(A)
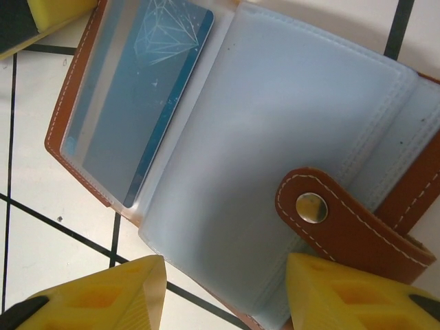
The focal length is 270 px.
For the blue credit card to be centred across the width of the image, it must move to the right.
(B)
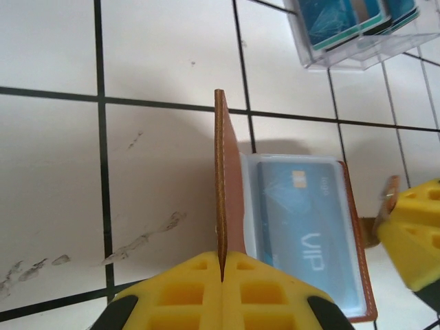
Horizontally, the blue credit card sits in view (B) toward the right.
